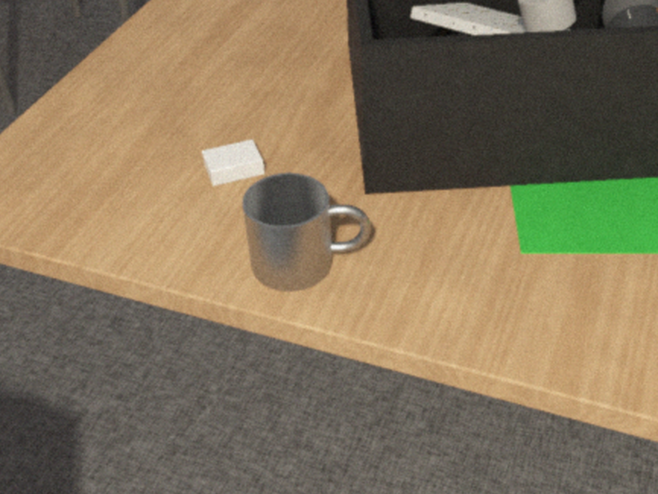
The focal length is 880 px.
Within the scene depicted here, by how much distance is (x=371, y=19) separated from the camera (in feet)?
3.579

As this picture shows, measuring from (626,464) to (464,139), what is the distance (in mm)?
934

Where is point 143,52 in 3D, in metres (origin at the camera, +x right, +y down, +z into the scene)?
(-0.233, -0.245, 1.132)

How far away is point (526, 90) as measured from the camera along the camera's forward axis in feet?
2.715

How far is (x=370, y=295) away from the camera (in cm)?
80.2

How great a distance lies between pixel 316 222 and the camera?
76.9 centimetres

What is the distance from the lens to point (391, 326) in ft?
2.537

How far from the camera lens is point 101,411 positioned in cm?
169.5

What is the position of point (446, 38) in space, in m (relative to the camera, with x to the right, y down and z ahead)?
(0.105, -0.187, 0.795)

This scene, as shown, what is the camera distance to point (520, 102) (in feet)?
2.745

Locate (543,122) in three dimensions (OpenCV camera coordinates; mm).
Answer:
(208, -121, 853)

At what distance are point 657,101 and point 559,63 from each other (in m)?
0.112

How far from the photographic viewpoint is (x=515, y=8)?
1088mm

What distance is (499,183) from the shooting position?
2.961ft
